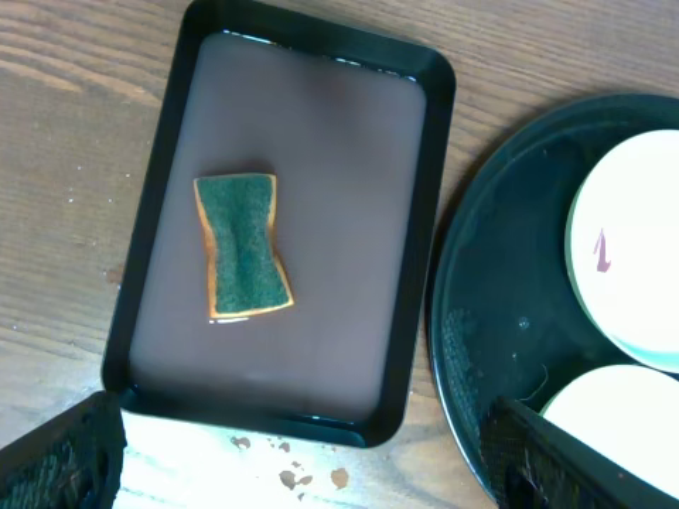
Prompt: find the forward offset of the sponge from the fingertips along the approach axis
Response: 19.9 cm

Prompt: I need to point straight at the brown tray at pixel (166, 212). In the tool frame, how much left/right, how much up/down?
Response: 9.3 cm left; 4.0 cm down

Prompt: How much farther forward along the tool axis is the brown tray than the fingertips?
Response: 22.5 cm

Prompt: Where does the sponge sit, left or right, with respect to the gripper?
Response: left

